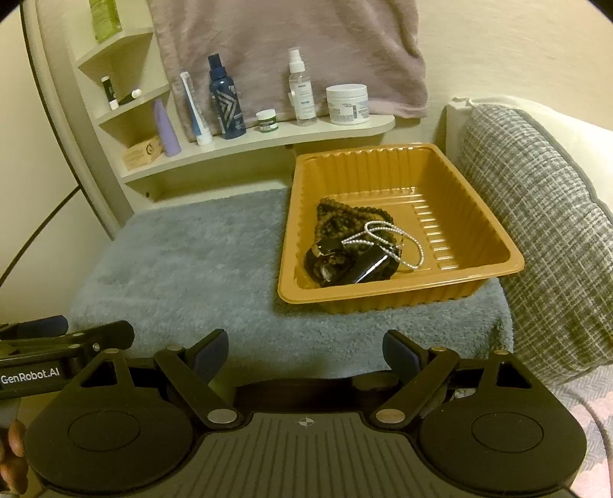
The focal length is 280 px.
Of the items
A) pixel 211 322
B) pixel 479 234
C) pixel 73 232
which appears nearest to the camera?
pixel 479 234

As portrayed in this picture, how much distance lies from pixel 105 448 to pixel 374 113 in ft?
1.616

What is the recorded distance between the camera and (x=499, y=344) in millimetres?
231

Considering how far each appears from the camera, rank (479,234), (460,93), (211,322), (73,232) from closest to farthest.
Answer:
(479,234) < (211,322) < (460,93) < (73,232)

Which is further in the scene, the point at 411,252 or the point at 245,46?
the point at 245,46

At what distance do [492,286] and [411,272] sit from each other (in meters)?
0.094

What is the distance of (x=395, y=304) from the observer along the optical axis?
255mm

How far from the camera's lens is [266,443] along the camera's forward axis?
48 millimetres

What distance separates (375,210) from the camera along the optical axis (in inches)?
14.30

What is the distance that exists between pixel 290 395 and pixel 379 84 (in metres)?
0.451

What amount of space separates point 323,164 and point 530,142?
0.286m

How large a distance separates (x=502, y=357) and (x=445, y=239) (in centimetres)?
27.0

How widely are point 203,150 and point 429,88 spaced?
0.410 metres

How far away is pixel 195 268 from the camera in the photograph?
1.161 ft

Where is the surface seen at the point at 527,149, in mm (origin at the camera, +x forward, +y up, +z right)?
(235, 131, 252)

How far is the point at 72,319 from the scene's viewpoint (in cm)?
32.5

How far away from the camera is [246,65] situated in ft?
1.224

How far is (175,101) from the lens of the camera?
0.410 meters

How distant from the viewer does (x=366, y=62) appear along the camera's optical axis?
1.183 ft

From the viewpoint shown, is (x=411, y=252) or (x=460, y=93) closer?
(x=411, y=252)

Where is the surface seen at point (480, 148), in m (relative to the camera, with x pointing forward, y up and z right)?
(0.297, 0.148, 0.223)

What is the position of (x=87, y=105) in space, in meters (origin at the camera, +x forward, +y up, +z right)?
(0.327, 0.275, -0.379)
